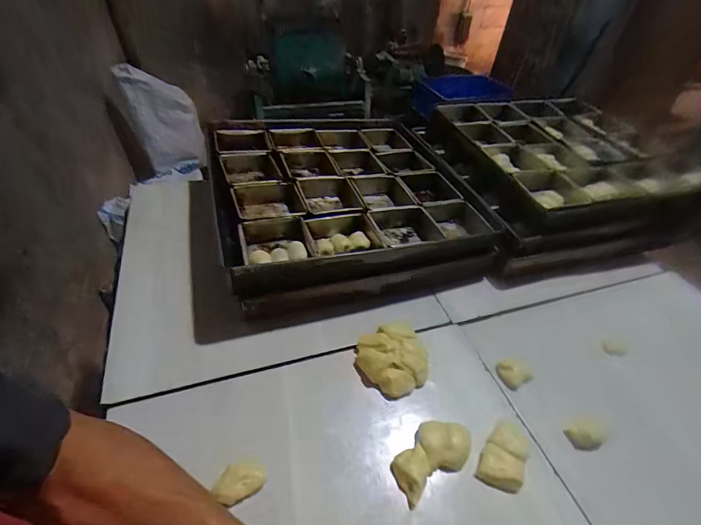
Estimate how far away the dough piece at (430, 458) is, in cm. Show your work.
Endpoints: (398, 487), (467, 429)
Real size ≈ 10.6 cm
Size in pixels = √((467 - 398)² + (487 - 429)²) = 90 px
Focal length ≈ 360 px
Distance from the camera = focal length × real size / size in pixels = 360 × 10.6 / 90 = 42.4 cm
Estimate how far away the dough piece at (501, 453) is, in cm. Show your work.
Endpoints: (512, 422), (495, 488)
Real size ≈ 8.0 cm
Size in pixels = √((512 - 495)² + (488 - 422)²) = 68 px
Distance from the camera = focal length × real size / size in pixels = 360 × 8.0 / 68 = 42.4 cm
